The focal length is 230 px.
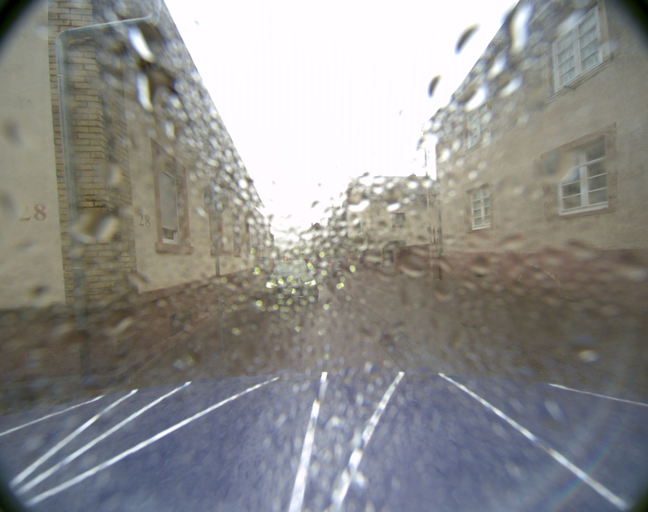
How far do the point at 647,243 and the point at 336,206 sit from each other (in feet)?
88.5

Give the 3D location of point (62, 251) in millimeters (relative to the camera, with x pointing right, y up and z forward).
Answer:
(-3108, 77, 2687)

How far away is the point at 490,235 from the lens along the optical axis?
751cm

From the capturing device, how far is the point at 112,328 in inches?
119

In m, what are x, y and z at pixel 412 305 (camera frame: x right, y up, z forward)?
(2.65, -1.41, 6.88)

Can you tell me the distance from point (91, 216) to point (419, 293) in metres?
8.60

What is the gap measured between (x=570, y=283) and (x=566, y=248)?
83 cm

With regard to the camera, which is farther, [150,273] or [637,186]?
[637,186]

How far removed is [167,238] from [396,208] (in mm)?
19293

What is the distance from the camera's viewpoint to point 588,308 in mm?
5017

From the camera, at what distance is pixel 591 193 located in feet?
17.0

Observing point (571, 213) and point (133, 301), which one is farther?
point (571, 213)

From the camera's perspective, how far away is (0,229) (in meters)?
2.75

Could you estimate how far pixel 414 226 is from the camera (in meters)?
21.3

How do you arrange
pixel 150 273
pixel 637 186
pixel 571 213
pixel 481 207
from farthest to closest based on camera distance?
1. pixel 481 207
2. pixel 571 213
3. pixel 637 186
4. pixel 150 273

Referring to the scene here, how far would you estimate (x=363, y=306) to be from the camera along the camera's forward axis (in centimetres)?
726

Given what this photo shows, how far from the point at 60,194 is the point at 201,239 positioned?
3.62 meters

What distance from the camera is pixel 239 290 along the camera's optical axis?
32.8 feet

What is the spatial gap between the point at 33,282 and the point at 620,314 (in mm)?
9619

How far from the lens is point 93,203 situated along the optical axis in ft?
9.38

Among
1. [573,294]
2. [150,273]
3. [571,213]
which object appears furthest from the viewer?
[571,213]

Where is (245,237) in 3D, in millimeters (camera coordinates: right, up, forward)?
(-4339, 1157, 12401)
